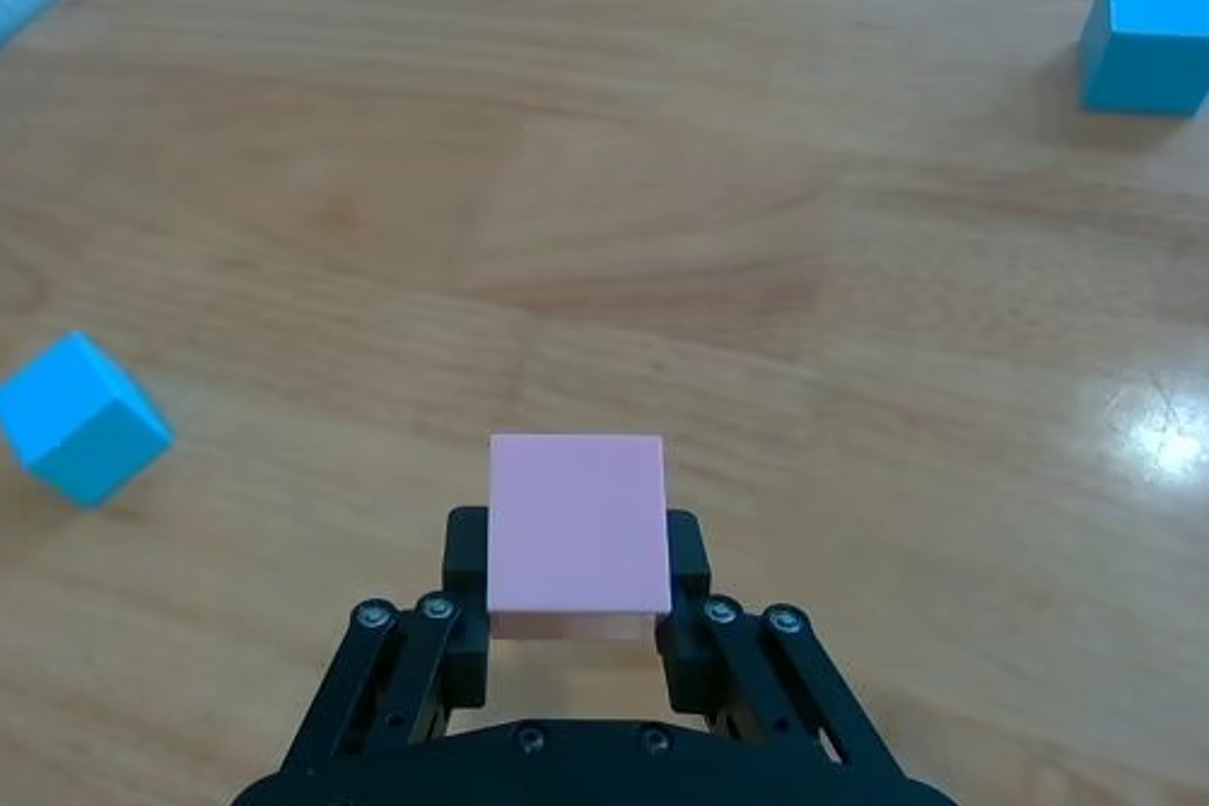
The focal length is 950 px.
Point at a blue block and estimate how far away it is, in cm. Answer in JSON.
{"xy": [80, 425], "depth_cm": 24.8}
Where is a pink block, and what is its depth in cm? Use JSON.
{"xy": [580, 507], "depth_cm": 15.6}
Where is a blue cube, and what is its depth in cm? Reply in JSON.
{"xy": [1164, 25], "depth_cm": 25.0}
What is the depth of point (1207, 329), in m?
0.23
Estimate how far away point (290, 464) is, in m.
0.26
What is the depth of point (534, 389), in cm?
26.2
